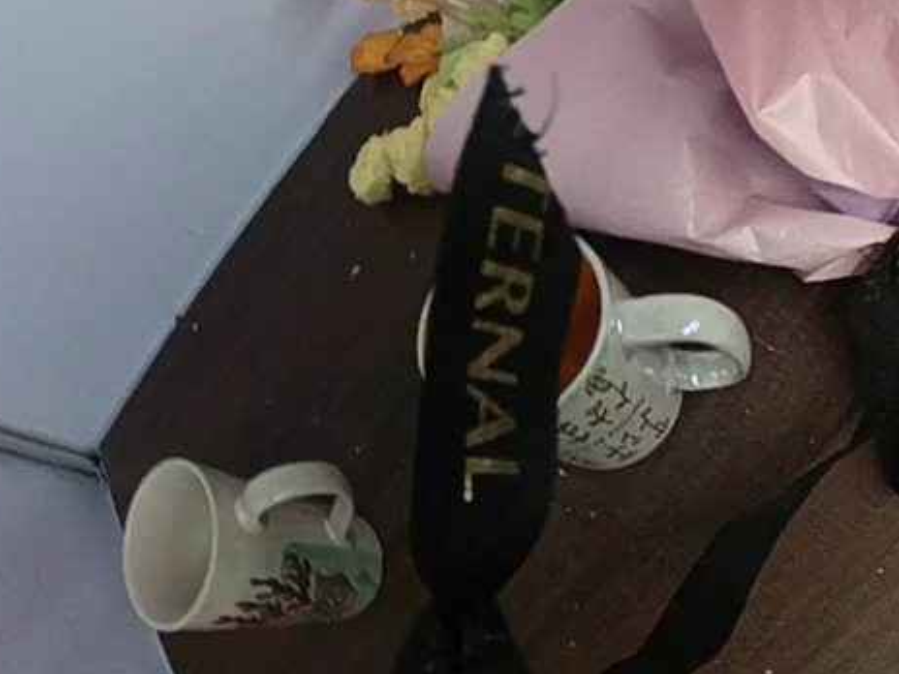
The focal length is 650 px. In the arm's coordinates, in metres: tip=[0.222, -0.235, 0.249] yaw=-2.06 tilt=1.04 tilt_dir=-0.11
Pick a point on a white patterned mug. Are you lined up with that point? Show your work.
White patterned mug: pixel (223, 552)
Going straight down, the gripper lands at: (722, 610)
Offset right in the picture ~ -0.199 m
Offset up in the picture ~ 0.029 m
Picture right, in the arm's axes = (cos(yaw), sin(yaw)) = (cos(-2.06), sin(-2.06)) = (-0.470, -0.883)
Picture up, in the arm's axes = (-sin(yaw), cos(yaw)) = (0.883, -0.470)
Move = offset right * picture right + offset up * picture up = -0.199 * (-0.470, -0.883) + 0.029 * (0.883, -0.470) = (0.119, 0.162) m
Goal = tip + move = (0.222, -0.235) + (0.119, 0.162) = (0.341, -0.073) m
Distance to move = sqrt(0.119**2 + 0.162**2) = 0.201 m
Lined up (within 0.02 m)? 0.201 >= 0.02, so no
